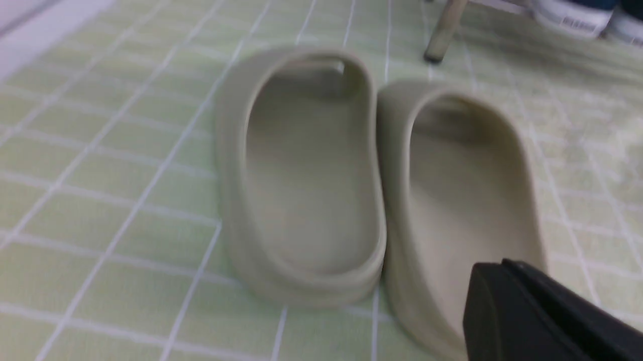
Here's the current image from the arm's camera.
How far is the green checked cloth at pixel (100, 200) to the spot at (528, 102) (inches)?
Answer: 16.4 inches
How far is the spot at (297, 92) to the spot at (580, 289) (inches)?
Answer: 9.5 inches
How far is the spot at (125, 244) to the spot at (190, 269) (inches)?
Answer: 1.5 inches
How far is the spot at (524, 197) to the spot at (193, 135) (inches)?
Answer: 8.7 inches
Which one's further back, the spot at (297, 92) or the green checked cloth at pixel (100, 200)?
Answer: the spot at (297, 92)
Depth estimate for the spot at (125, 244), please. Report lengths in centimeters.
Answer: 23.9 centimeters
